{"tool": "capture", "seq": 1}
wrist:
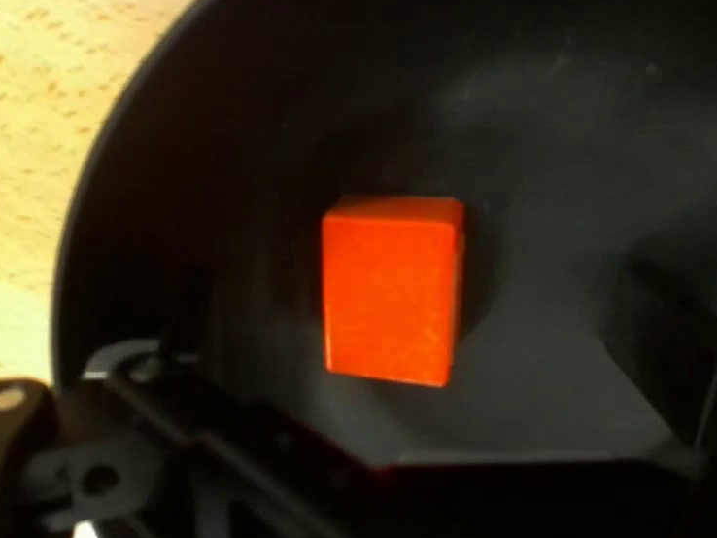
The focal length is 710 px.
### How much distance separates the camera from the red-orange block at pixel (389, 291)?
15.5 centimetres

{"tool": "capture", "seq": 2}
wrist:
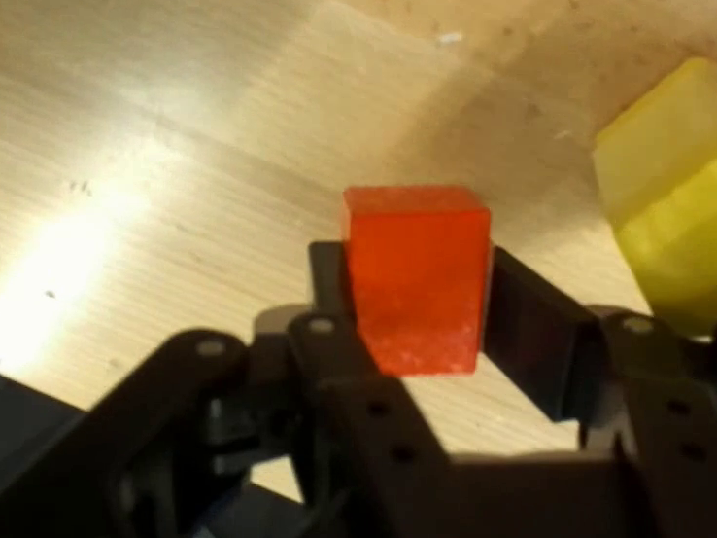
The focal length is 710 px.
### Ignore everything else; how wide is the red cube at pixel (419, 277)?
3.0 centimetres

